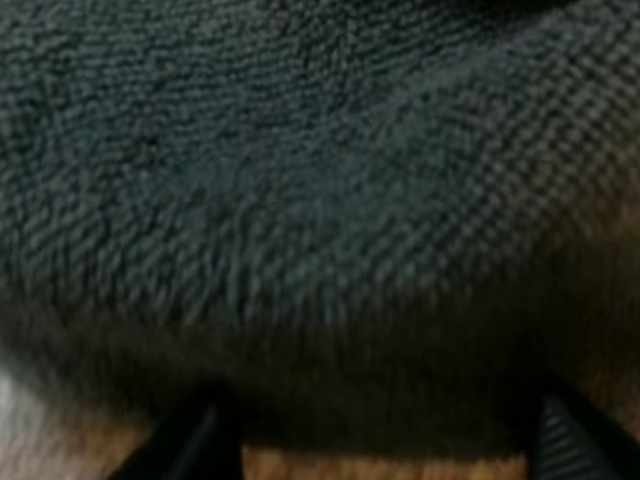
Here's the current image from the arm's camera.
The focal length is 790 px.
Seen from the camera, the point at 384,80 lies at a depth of 14cm.
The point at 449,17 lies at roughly 14cm from the camera.
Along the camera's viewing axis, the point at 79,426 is 14cm out.
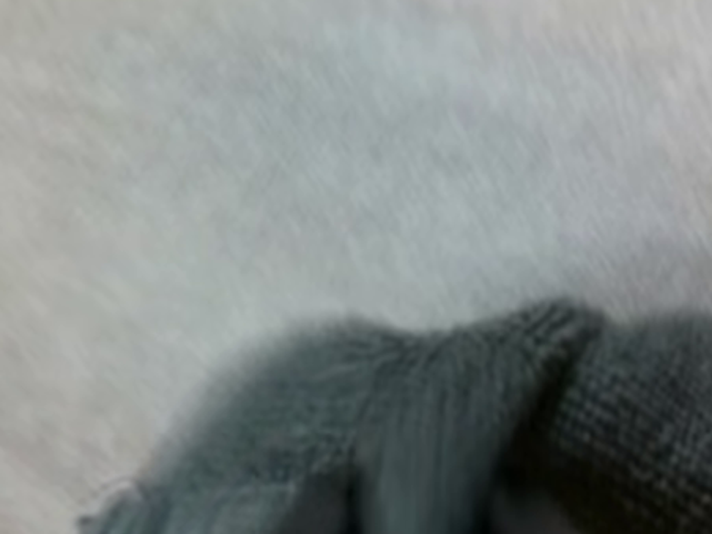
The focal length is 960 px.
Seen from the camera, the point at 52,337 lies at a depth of 40cm.
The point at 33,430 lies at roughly 39cm from the camera.
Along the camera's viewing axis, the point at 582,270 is 31cm out.
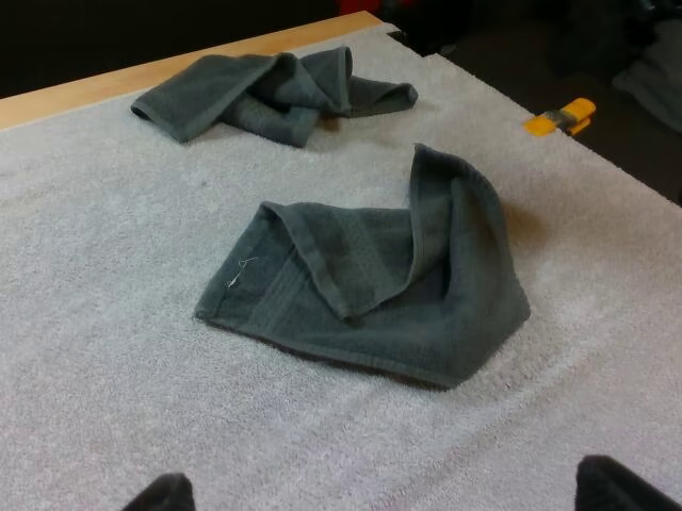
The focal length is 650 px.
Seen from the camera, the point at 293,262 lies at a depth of 52cm.
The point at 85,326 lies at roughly 45cm from the camera.
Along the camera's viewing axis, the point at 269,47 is 79cm out.
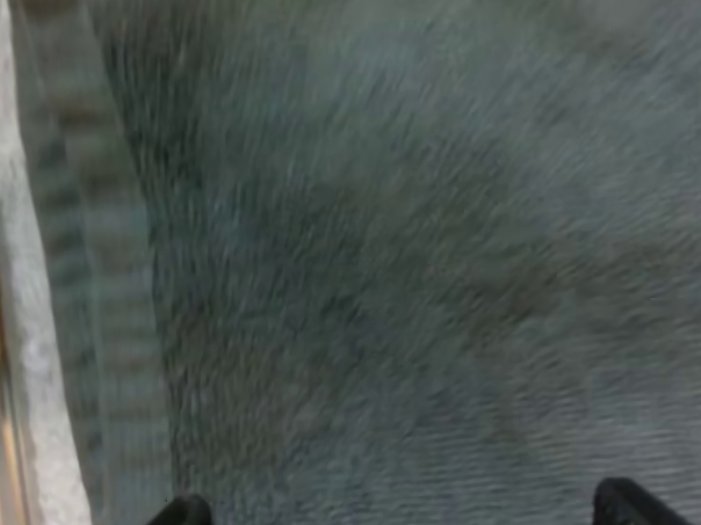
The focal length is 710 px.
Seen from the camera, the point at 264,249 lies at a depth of 15cm.
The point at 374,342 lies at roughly 16cm from the camera.
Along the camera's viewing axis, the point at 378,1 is 14cm out.
